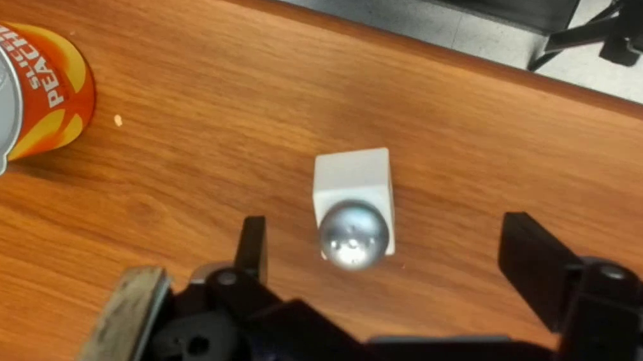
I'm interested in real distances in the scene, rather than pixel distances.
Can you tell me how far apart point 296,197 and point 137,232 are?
0.306ft

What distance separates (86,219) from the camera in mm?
261

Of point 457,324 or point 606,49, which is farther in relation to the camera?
point 606,49

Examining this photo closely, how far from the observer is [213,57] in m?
0.24

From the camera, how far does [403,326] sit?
25.7 cm

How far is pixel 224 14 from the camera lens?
0.757 feet

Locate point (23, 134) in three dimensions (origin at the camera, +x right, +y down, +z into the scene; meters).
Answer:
(-0.127, -0.020, 0.195)

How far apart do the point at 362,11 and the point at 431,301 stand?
884 millimetres

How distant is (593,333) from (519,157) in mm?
152

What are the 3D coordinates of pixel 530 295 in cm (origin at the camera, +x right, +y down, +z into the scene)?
(6.5, 3.6, 14.8)

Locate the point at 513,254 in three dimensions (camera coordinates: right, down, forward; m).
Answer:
(0.064, 0.025, 0.159)

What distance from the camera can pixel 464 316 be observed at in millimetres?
252

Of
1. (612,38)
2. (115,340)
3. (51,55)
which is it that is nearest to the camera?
(115,340)

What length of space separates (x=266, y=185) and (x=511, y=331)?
0.15 m

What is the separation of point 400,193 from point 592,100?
0.10m

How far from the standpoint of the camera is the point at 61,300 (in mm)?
274

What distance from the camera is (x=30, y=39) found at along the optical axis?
0.682 feet

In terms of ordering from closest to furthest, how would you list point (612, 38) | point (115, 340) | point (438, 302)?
point (115, 340) → point (438, 302) → point (612, 38)

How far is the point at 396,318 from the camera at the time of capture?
25.6cm

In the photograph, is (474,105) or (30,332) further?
(30,332)

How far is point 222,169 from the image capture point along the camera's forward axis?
9.70 inches

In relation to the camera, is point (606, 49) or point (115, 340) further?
point (606, 49)

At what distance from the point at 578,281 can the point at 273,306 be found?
0.08m
